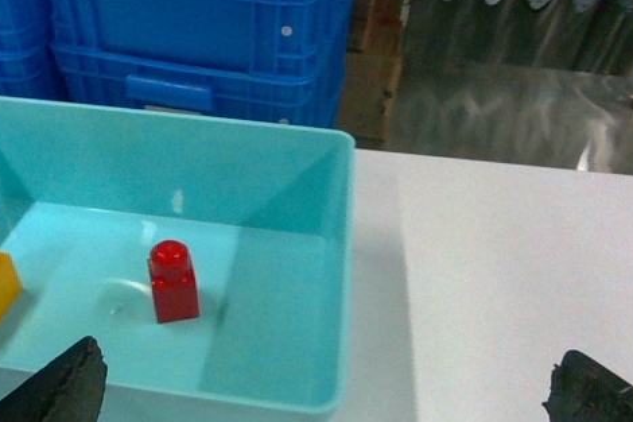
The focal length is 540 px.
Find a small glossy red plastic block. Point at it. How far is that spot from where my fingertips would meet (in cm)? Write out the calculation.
Where the fingertips would meet: pixel (314, 363), depth ≈ 10.1 cm
Small glossy red plastic block: pixel (171, 271), depth ≈ 36.1 cm
Forward = object depth − fingertip depth = 36.1 − 10.1 = 26.0 cm
Right of the fingertips ≈ -7.2 cm
Down from the fingertips ≈ -0.2 cm
Total distance = √(forward² + right² + down²) = √(26.0² + (-7.2)² + (-0.2)²) = 27.0 cm
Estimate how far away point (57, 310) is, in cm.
38.9
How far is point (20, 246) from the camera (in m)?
0.439
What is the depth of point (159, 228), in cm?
46.4
